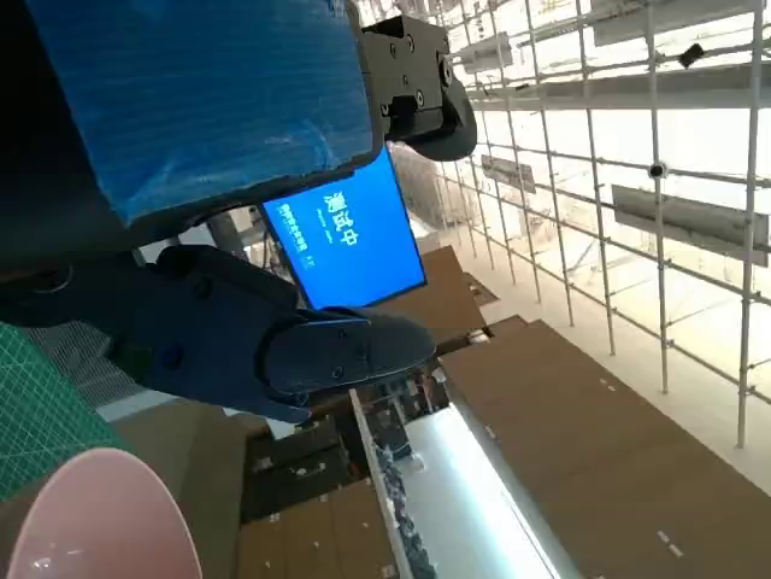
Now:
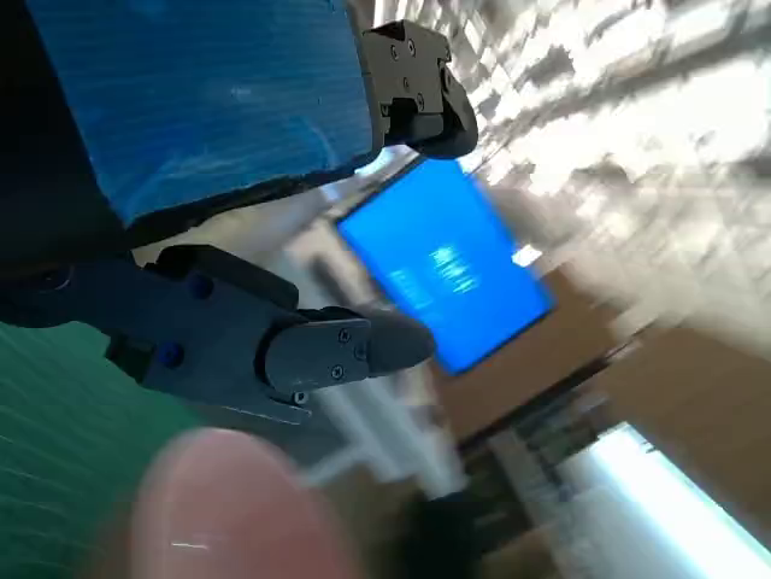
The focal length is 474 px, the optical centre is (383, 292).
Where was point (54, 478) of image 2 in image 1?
out of view
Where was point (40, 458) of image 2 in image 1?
out of view
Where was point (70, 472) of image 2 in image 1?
out of view
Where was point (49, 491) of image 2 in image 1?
out of view
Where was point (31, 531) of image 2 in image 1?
out of view
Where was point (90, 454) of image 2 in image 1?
out of view
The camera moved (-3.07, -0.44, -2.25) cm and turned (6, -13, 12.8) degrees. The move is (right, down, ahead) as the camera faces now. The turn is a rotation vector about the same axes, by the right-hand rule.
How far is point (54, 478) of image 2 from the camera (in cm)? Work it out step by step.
Match in image 1: out of view, so can't triangulate
Estimated depth ≈ 28.2 cm
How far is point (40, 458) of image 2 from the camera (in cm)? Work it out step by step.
Match in image 1: out of view, so can't triangulate
Estimated depth ≈ 28.1 cm
